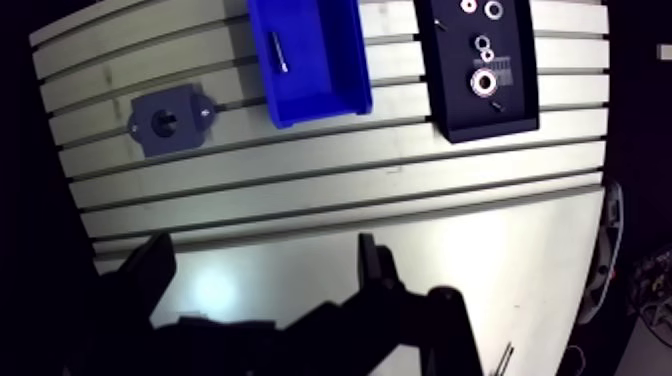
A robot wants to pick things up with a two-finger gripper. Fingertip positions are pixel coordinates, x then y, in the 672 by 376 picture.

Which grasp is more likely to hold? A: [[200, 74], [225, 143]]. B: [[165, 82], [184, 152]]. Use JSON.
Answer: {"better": "B", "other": "slips"}

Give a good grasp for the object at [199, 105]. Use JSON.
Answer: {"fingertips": [[169, 81], [185, 152]]}

